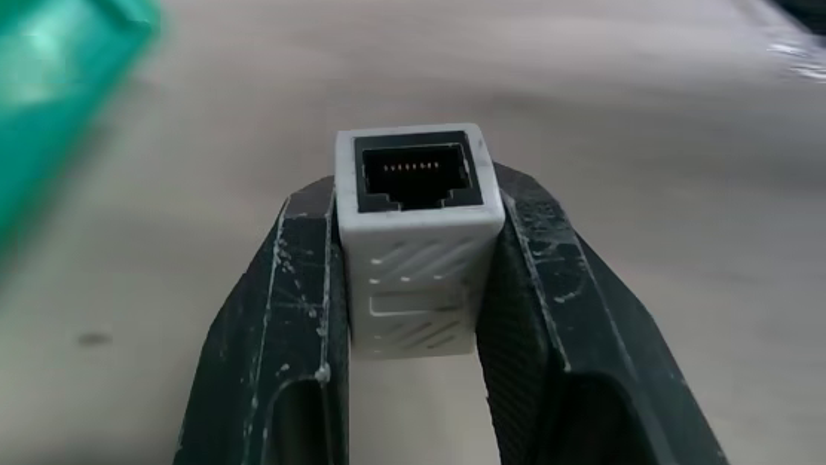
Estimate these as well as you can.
Quick one: is the white coupler under 0.047m wide?
[A] Yes
[B] No
A
From the image, estimate how long the white coupler really is.
[A] 0.034m
[B] 0.114m
[C] 0.062m
[D] 0.210m
A
Estimate the camera's range to the white coupler.
[A] 0.249m
[B] 0.135m
[C] 0.073m
C
